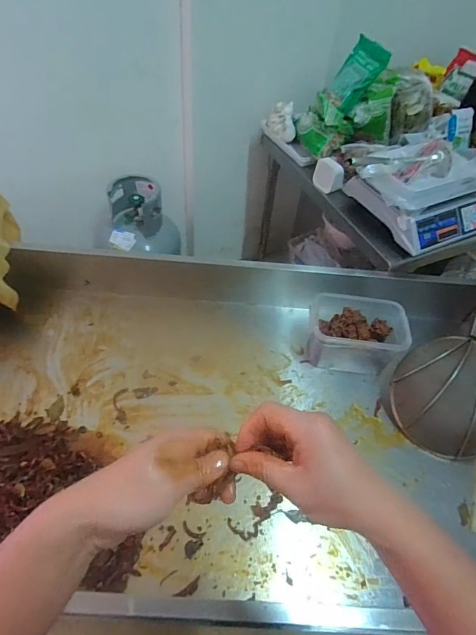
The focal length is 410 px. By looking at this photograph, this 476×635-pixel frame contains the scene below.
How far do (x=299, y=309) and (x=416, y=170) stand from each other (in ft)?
1.54

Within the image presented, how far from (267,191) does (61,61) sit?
0.84 metres

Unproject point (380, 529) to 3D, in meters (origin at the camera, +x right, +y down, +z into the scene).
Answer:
(0.102, 0.151, 0.290)

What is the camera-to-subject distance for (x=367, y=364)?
1.00 meters

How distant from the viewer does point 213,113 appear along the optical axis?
66.67 inches

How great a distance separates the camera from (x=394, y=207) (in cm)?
102.9

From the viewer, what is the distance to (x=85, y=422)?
0.91 metres

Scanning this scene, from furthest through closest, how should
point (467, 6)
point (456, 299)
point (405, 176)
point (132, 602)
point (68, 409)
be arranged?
point (467, 6)
point (456, 299)
point (405, 176)
point (68, 409)
point (132, 602)

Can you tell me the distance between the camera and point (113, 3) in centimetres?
137.4

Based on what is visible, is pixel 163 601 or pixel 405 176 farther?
pixel 405 176

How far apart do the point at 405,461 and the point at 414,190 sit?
646 millimetres

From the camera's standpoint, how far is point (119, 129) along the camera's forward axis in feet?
5.08

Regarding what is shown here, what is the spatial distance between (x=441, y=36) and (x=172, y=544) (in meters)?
1.86

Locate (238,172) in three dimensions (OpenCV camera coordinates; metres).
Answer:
(0.002, -0.636, 1.786)

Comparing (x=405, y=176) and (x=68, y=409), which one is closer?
(x=68, y=409)

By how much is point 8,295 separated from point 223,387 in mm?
546

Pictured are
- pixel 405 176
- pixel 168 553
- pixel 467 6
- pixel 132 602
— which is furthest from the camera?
pixel 467 6

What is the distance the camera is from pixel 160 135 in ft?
5.20

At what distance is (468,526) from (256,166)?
1283mm

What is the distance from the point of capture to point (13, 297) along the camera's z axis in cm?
95.2

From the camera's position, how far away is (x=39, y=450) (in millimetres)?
827

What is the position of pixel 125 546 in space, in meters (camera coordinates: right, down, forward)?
(-0.202, 0.411, 0.731)

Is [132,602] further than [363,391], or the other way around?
[363,391]
